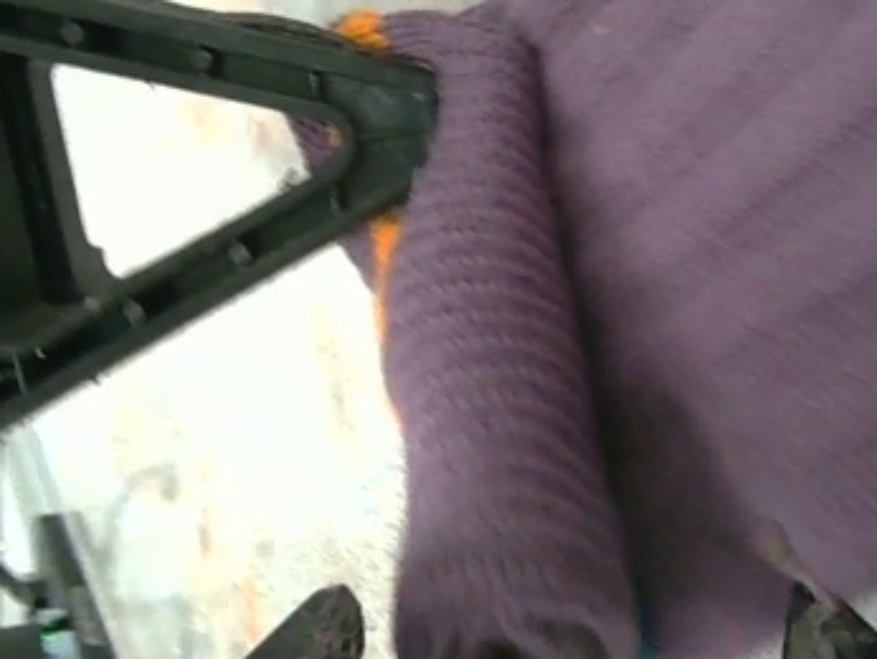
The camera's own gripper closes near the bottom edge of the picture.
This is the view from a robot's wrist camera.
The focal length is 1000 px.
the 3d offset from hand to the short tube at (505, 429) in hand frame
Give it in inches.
0.3 inches to the left / 0.5 inches up / 0.7 inches forward
